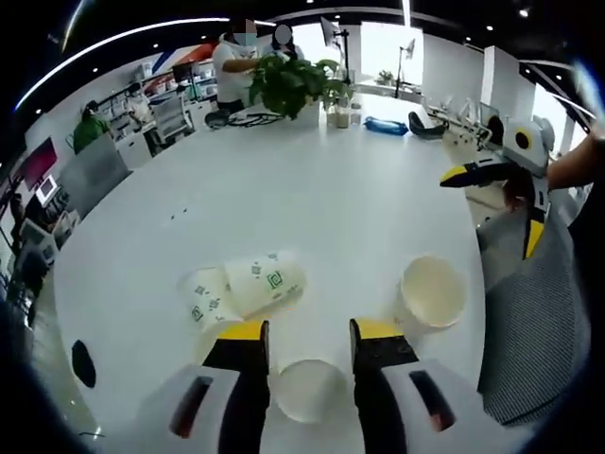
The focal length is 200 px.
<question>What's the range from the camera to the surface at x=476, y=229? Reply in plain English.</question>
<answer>Looks like 31.0 centimeters.</answer>
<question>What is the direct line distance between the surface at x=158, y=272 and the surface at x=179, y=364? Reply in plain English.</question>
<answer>approx 17.0 centimeters</answer>
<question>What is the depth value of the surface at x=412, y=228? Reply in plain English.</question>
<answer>Estimated at 32.3 centimeters.</answer>
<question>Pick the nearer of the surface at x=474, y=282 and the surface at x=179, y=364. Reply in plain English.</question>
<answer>I'd say the surface at x=179, y=364.</answer>
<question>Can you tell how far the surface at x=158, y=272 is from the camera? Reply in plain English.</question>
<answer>The depth is 27.3 centimeters.</answer>
